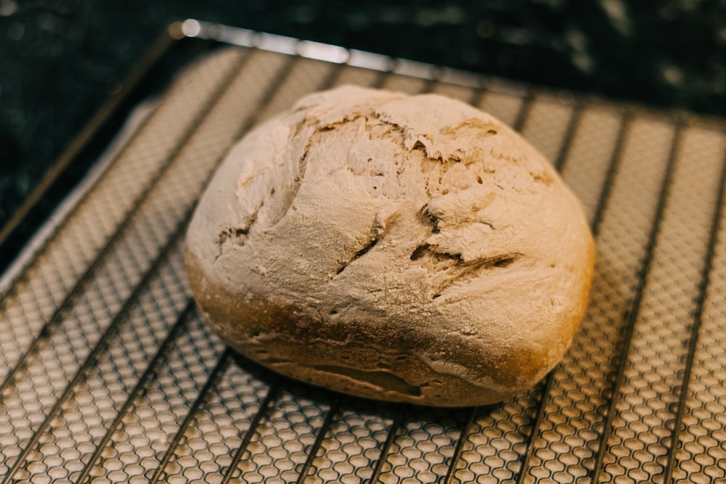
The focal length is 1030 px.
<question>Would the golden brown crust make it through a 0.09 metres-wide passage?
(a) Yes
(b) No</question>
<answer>b</answer>
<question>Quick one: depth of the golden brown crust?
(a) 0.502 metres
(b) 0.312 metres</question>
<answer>a</answer>
